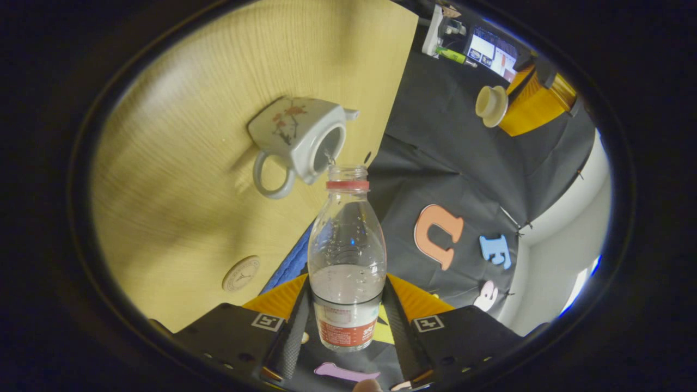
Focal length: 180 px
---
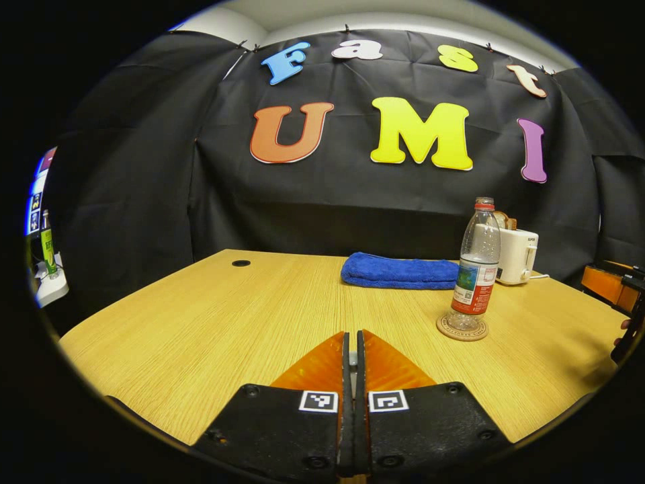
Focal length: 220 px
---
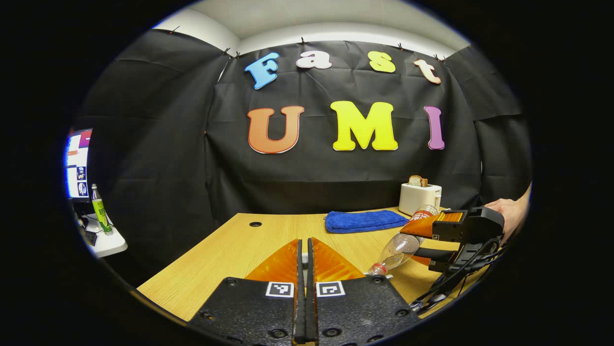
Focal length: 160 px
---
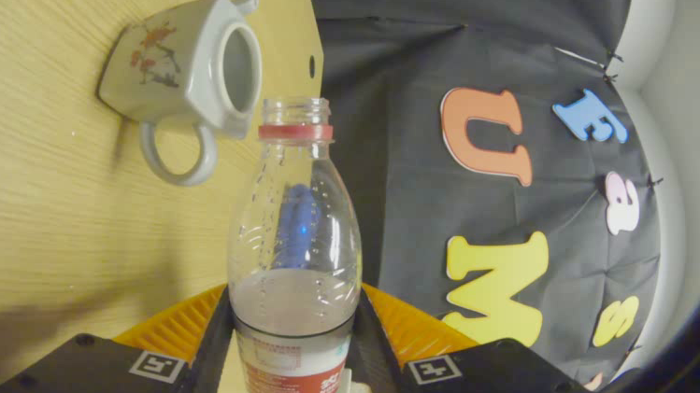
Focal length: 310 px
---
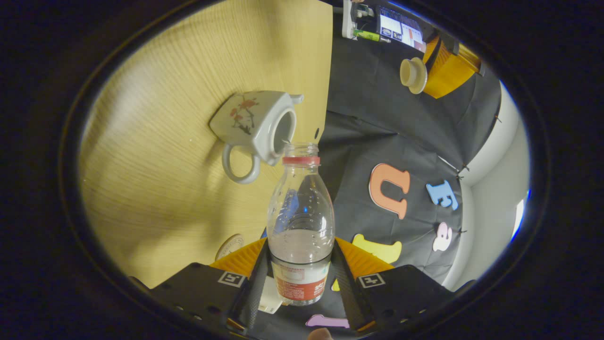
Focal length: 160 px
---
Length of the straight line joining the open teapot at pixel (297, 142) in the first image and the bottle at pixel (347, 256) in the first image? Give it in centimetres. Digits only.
9.6

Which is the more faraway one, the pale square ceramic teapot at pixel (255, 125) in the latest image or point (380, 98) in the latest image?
point (380, 98) in the latest image

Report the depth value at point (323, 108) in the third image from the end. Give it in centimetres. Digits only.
74.3

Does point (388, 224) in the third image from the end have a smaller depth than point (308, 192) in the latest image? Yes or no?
no

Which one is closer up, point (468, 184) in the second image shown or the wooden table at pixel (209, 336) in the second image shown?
wooden table at pixel (209, 336) in the second image shown

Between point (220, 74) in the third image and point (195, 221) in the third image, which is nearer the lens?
point (195, 221) in the third image

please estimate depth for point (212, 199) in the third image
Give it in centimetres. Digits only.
76.8

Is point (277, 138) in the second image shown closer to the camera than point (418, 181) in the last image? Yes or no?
yes

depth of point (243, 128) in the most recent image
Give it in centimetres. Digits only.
11.9

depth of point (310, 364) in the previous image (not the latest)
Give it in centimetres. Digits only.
11.6

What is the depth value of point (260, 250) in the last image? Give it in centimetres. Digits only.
11.0

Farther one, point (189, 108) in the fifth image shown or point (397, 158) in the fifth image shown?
point (397, 158) in the fifth image shown

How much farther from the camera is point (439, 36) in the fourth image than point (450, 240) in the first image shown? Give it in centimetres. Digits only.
12.4

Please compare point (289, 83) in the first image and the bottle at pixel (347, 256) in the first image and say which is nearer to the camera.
bottle at pixel (347, 256) in the first image

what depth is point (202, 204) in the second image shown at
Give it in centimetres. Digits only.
76.8

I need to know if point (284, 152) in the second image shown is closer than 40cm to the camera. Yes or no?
no

